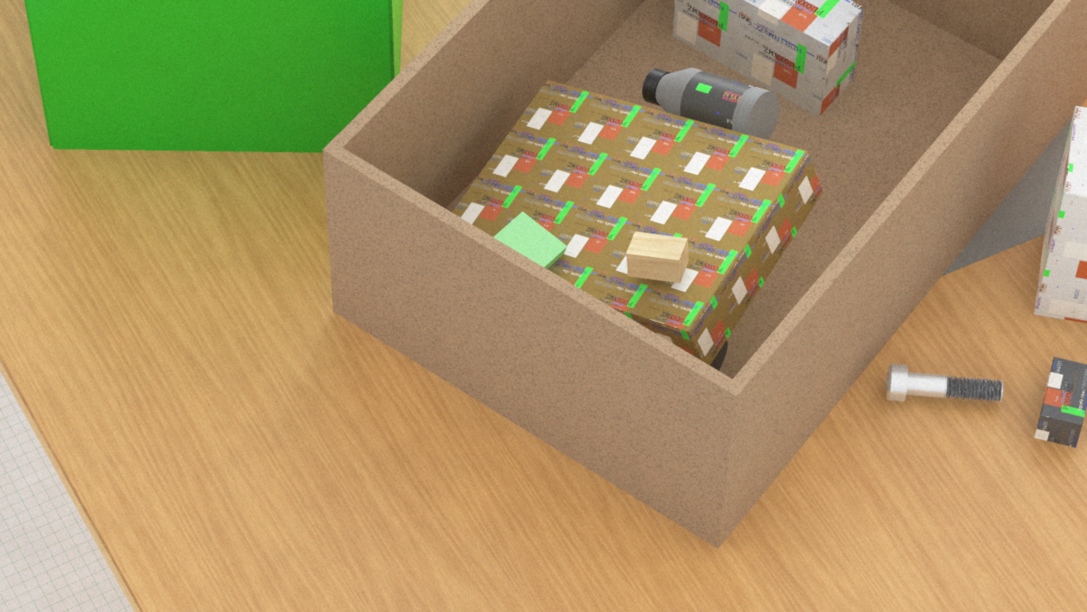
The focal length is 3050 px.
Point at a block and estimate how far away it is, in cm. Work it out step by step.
Location: (657, 257)
Endpoints: (626, 253), (688, 261)
Size in pixels = √((688 − 626)² + (261 − 253)²) = 63 px
Real size ≈ 5.0 cm
Depth = focal length × real size / size in pixels = 3050 × 5.0 / 63 = 242.1 cm
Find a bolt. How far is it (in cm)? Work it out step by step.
Location: (939, 386)
Endpoints: (887, 381), (1002, 391)
Size in pixels = √((1002 − 887)² + (391 − 381)²) = 115 px
Real size ≈ 9.8 cm
Depth = focal length × real size / size in pixels = 3050 × 9.8 / 115 = 259.9 cm
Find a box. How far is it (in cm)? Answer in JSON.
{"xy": [649, 186], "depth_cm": 253.1}
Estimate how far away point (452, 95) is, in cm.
257.5
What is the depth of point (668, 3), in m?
2.833
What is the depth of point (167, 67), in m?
2.631
